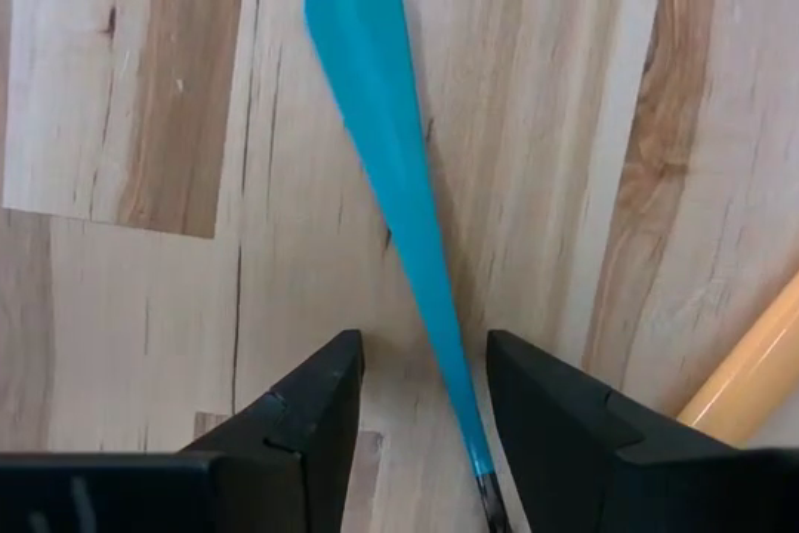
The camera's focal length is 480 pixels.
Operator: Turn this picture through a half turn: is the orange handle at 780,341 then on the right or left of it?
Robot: left
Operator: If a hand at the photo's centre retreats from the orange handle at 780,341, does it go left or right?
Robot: left
